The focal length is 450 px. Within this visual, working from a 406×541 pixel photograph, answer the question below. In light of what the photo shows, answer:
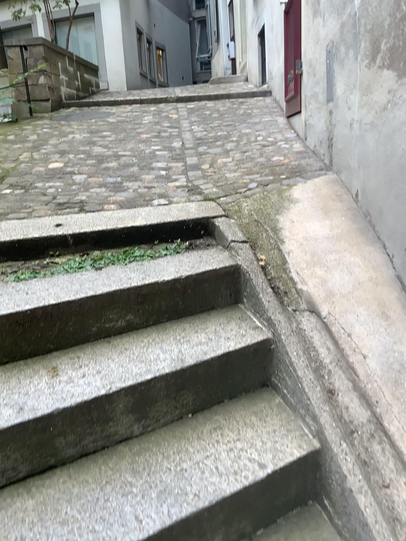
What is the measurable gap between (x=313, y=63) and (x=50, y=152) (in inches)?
81.4

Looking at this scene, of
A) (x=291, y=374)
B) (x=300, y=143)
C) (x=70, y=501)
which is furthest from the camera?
(x=300, y=143)

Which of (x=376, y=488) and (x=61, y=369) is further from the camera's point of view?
(x=61, y=369)

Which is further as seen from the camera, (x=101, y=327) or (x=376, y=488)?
(x=101, y=327)

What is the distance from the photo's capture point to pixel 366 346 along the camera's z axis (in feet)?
4.58

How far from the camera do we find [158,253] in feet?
6.13

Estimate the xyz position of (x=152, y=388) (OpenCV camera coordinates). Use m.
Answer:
(-0.15, 0.37, 1.33)

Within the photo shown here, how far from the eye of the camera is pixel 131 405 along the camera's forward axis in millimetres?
1306

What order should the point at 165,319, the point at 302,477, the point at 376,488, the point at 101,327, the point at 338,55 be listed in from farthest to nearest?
the point at 338,55
the point at 165,319
the point at 101,327
the point at 302,477
the point at 376,488

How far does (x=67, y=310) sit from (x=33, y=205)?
1.12 meters

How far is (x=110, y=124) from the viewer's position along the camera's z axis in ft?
14.8

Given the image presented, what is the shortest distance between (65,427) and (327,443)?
712 millimetres

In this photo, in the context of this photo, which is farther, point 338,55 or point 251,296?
point 338,55

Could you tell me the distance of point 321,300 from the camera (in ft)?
5.22

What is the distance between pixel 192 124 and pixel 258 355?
3.22 meters

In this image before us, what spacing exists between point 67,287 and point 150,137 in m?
2.63

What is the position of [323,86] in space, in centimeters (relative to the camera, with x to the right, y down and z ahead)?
(74, -109, 275)

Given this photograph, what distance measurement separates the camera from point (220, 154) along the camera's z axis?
10.5ft

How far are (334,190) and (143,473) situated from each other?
168cm

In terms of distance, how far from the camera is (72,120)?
191 inches

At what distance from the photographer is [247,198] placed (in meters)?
2.36

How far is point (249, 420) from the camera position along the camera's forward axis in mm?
1358

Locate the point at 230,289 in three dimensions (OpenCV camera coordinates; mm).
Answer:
(114, 100, 1803)
